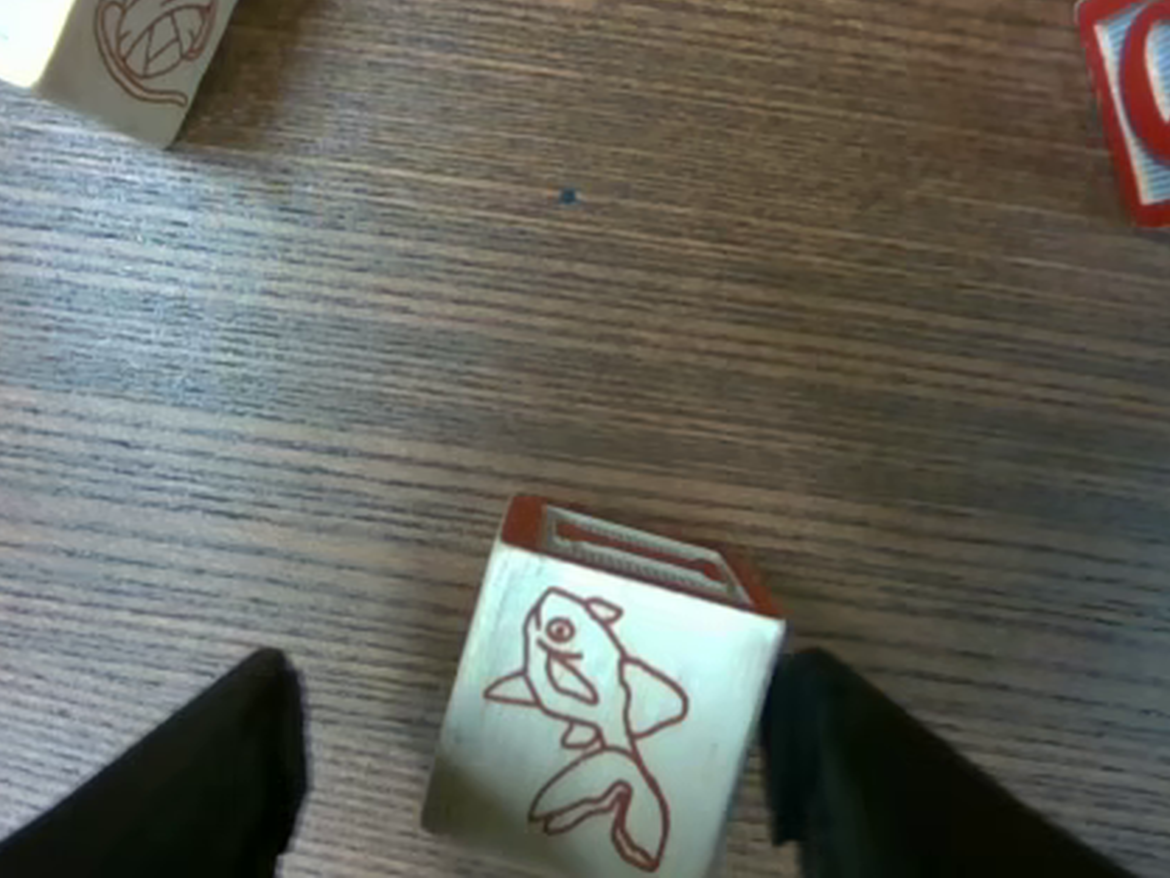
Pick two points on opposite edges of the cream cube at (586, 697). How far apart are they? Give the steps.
Actual span: about 3.0 cm
Edges: (460, 662), (749, 744)
Span in pixels = sqrt((749 - 460)^2 + (744 - 662)^2) = 300 px
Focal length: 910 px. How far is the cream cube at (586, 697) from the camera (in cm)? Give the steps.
Distance from the camera = focal length * actual span / span in pixels = 910 * 3.0 / 300 = 9.1 cm
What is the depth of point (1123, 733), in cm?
12.0
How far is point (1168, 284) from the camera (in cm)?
11.8
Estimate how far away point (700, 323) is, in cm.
12.0
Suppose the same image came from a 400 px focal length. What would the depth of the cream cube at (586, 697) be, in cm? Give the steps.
Distance from the camera = focal length * actual span / span in pixels = 400 * 3.0 / 300 = 4.0 cm
